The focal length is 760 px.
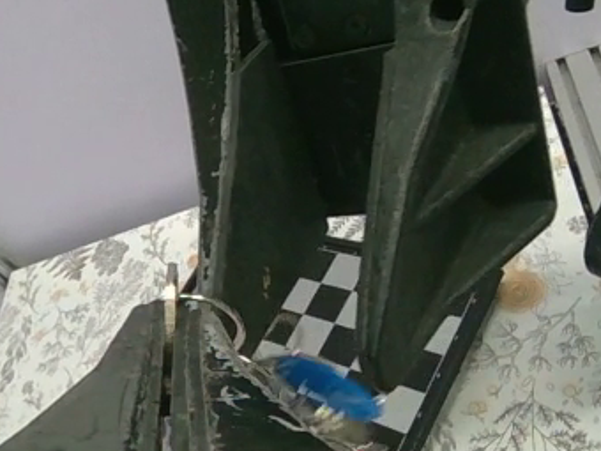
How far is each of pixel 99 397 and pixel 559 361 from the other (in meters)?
0.561

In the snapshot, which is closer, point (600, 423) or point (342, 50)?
point (342, 50)

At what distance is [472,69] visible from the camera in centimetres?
18.8

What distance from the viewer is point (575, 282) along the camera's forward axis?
0.639 metres

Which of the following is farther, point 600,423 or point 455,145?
point 600,423

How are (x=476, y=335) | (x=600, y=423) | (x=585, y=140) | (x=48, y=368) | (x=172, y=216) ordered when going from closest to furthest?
(x=600, y=423) < (x=476, y=335) < (x=585, y=140) < (x=48, y=368) < (x=172, y=216)

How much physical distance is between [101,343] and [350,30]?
27.77 inches

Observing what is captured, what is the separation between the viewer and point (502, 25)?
0.594 ft

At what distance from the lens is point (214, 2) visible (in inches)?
7.59

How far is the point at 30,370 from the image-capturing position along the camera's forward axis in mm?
868

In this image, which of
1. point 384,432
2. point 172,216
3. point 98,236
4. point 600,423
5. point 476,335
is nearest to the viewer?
point 600,423

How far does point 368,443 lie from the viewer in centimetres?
60.4

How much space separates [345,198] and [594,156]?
533 millimetres

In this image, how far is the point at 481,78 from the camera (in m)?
0.188

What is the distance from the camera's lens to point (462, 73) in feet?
0.617

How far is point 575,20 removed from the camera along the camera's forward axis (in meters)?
0.759

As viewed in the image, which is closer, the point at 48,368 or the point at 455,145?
the point at 455,145

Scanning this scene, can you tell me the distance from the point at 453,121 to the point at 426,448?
1.530 feet

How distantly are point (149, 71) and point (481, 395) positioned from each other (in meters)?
0.458

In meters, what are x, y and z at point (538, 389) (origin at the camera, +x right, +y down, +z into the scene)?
(0.175, 0.123, 0.598)

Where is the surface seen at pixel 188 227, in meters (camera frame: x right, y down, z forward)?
(-0.135, 0.002, 0.895)

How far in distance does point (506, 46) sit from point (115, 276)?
2.547 ft

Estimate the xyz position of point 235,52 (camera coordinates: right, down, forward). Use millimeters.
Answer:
(-17, -43, 190)
